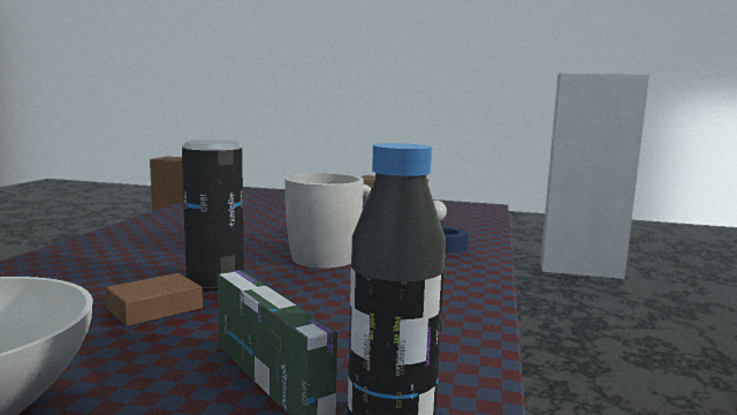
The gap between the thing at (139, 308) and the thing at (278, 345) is 7.5 centimetres.
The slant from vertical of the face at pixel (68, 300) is 14°.
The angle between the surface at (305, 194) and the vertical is 1°.
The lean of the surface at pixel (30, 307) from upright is 24°.
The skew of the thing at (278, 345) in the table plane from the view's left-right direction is 54°.
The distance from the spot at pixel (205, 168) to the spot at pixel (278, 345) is 22.2 centimetres.
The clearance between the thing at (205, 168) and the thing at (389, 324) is 23.1 centimetres.
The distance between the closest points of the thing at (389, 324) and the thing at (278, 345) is 0.7 centimetres.
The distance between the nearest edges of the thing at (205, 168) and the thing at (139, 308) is 1.4 centimetres.
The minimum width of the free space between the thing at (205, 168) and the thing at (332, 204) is 6.4 centimetres.
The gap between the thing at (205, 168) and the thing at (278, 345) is 11.2 centimetres.
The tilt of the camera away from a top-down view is 79°.
